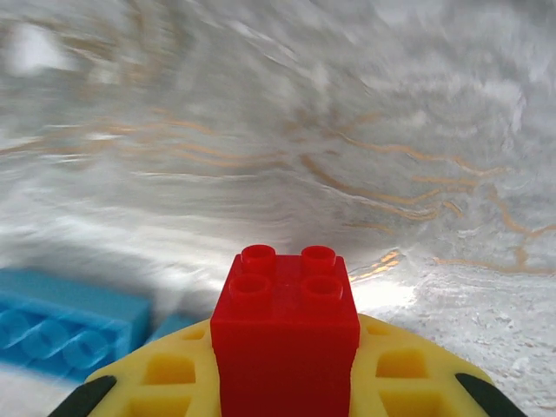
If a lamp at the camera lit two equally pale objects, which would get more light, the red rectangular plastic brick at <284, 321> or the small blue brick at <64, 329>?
the red rectangular plastic brick
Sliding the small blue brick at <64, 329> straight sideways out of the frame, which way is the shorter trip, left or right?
left
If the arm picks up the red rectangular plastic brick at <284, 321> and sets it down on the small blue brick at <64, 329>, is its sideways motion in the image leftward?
yes
